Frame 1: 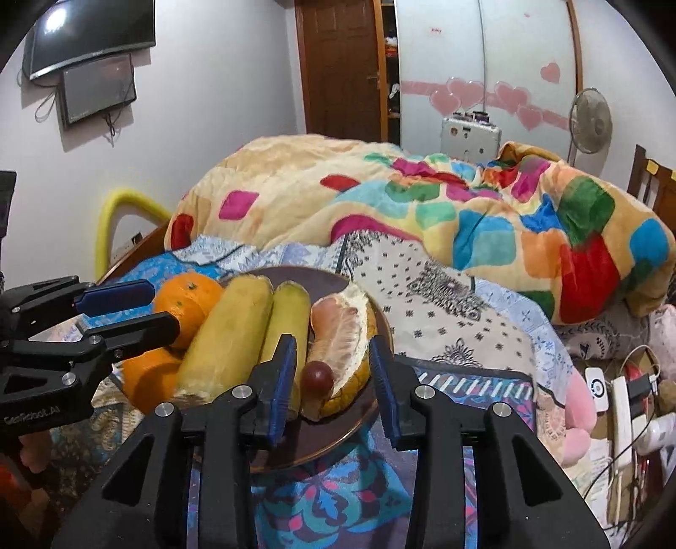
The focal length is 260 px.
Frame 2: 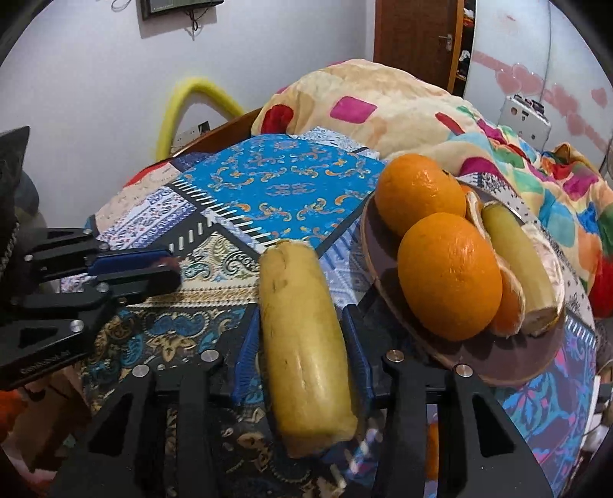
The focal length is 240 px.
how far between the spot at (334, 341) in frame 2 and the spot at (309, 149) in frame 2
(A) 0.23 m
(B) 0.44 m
(A) 0.23 m
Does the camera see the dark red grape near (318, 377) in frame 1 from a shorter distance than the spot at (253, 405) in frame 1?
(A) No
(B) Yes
(A) No
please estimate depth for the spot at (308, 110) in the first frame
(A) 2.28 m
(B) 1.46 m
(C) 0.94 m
(A) 2.28 m
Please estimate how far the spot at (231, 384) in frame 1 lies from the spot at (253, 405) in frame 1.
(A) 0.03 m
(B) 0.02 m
(A) 0.03 m
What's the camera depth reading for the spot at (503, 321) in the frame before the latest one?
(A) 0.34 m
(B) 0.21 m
(B) 0.21 m
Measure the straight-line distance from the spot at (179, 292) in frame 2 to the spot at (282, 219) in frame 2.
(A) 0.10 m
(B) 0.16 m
(A) 0.10 m
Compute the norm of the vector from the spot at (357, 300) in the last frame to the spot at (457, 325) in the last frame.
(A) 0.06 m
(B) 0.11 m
(A) 0.06 m
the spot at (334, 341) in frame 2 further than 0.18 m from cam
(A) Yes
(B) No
(B) No
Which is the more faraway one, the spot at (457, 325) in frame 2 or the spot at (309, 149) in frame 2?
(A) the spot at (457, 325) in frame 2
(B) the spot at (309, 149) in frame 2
(B) the spot at (309, 149) in frame 2
